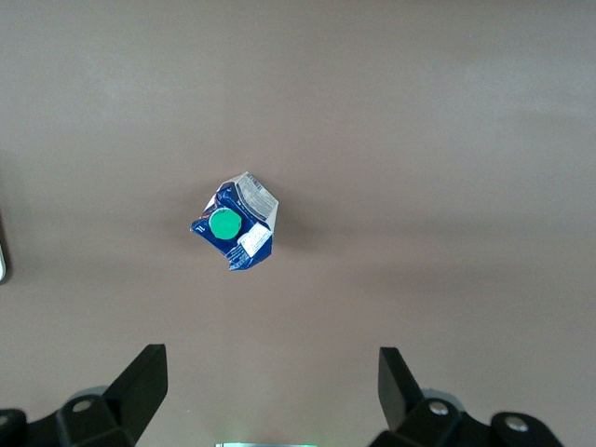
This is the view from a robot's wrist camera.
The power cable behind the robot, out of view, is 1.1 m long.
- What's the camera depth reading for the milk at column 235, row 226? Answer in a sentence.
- The image puts the milk at column 235, row 226 at a depth of 0.384 m.
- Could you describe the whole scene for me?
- A small blue and white carton with a green cap sits on a plain, pale greyish-beige surface. Two black gripper jaws reach in from the bottom corners. Small parts of other objects just peek in at the left and bottom edges.
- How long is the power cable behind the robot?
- 1.1 m
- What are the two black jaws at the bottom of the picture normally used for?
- They are normally used for gripping and picking things up.
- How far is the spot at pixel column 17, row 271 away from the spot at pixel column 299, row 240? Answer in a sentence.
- The segment joining the spot at pixel column 17, row 271 and the spot at pixel column 299, row 240 has a length of 0.472 m.
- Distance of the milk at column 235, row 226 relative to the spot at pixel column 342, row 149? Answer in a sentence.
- A string stretched from the spot at pixel column 342, row 149 to the milk at column 235, row 226 would measure 0.248 m.
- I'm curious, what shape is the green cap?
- Round, like a disc.
